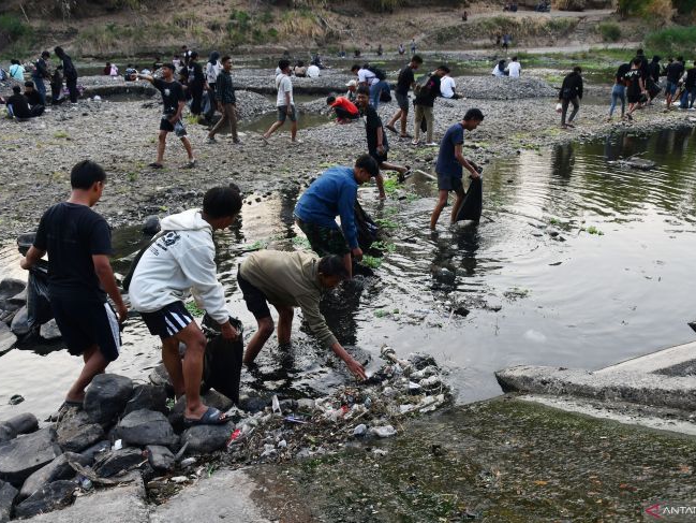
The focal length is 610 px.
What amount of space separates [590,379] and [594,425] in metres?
0.73

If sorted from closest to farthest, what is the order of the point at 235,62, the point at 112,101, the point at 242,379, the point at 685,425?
the point at 685,425, the point at 242,379, the point at 112,101, the point at 235,62

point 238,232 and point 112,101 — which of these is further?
point 112,101

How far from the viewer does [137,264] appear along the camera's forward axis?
4.84m

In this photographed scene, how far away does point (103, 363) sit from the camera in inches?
207

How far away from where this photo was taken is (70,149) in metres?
14.5

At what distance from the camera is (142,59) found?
1710 inches

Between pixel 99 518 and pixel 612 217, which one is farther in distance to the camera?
pixel 612 217

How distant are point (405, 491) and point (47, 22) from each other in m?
55.1

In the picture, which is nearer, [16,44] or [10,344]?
[10,344]

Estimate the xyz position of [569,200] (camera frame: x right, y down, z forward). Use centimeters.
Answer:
(434, -120, 1206)

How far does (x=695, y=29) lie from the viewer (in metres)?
46.2

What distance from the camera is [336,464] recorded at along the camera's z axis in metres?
4.66

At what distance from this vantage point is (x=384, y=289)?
8130 millimetres

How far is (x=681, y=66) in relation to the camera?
76.0 ft

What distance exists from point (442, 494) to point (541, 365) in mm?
2642

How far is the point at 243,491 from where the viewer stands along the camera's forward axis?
4.32 m

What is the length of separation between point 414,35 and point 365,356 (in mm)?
53497

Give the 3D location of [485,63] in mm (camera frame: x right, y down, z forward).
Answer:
(9125, -13122, 40934)

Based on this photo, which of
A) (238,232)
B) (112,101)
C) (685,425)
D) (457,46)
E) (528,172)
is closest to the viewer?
(685,425)

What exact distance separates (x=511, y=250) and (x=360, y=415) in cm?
496

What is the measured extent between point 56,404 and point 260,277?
2.27m

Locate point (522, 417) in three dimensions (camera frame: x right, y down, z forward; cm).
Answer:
(149, 133, 526)
